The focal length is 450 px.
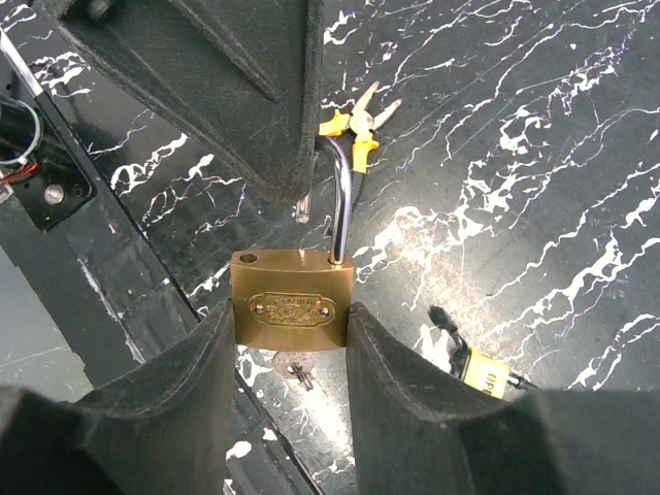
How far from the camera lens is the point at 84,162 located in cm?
42.6

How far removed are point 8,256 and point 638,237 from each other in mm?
580

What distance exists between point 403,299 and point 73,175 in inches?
13.23

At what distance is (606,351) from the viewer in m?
0.383

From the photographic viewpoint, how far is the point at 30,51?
0.441m

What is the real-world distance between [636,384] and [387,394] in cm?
39.6

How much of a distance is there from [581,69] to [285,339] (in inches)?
15.69

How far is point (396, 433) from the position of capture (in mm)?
67

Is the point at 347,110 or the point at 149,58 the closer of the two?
the point at 149,58

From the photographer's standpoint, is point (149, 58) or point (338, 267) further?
point (338, 267)

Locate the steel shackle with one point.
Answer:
[340,201]

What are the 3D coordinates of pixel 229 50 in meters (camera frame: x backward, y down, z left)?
(-0.104, -0.046, 0.024)

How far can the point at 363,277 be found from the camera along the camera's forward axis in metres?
0.400

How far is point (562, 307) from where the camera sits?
1.275 ft

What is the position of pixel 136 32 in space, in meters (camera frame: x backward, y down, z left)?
(-0.102, -0.051, 0.046)

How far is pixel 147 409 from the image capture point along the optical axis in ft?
0.194

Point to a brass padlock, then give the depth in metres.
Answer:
(291, 299), 0.134 metres

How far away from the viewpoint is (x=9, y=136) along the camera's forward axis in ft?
1.239

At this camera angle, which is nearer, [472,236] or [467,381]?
[467,381]

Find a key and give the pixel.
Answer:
[291,367]
